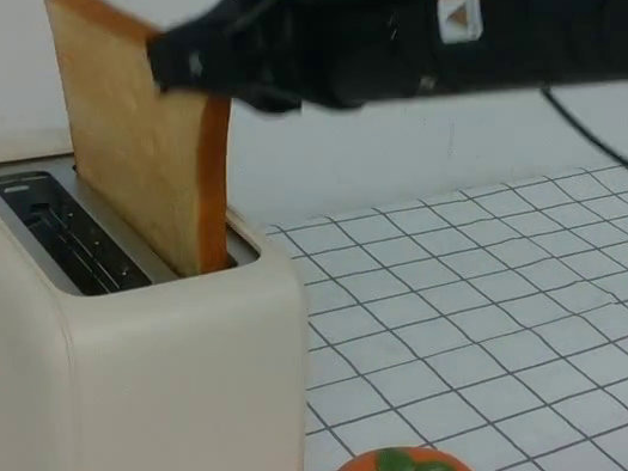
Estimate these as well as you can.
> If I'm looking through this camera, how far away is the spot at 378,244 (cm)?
84.8 cm
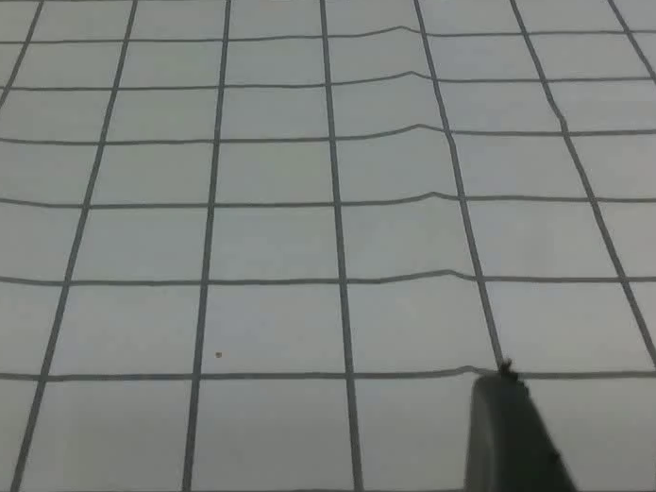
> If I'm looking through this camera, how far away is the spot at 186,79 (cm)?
38.3 cm
